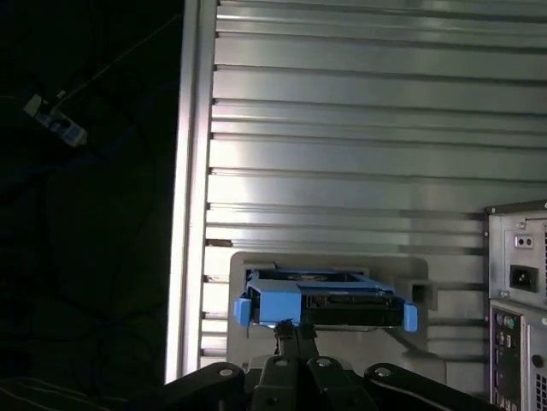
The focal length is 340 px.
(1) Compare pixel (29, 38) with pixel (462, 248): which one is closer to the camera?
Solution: pixel (462, 248)
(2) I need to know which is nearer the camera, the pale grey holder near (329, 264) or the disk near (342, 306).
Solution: disk
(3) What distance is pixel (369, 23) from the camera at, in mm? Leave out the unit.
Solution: 394
